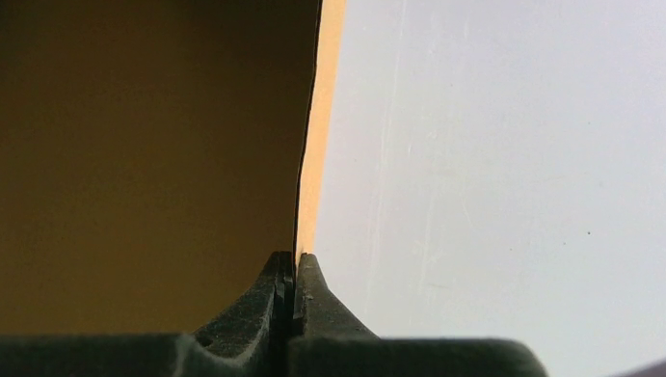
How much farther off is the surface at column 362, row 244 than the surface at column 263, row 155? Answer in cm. 34 cm
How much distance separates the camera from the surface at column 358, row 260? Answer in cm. 53 cm
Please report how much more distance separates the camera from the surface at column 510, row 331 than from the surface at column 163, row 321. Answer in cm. 29 cm
